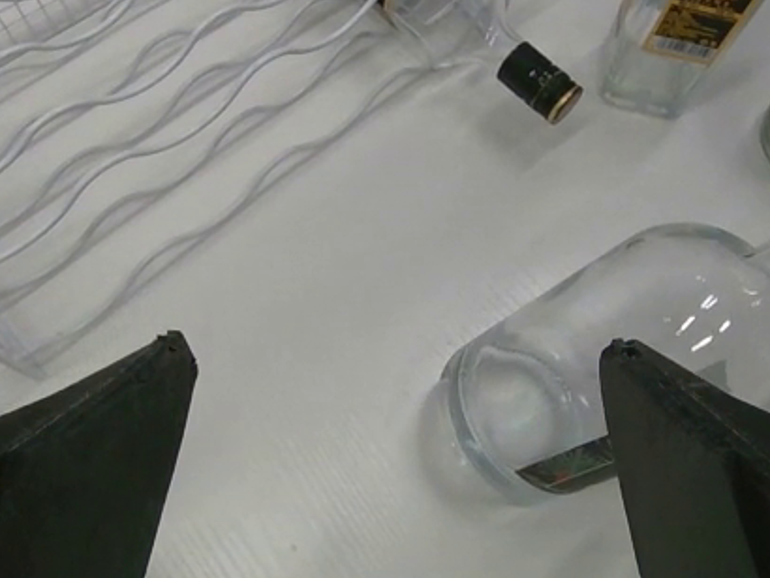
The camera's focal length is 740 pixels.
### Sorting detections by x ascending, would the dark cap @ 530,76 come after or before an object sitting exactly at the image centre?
after

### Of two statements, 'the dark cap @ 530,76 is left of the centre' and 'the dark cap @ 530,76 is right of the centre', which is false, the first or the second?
the first

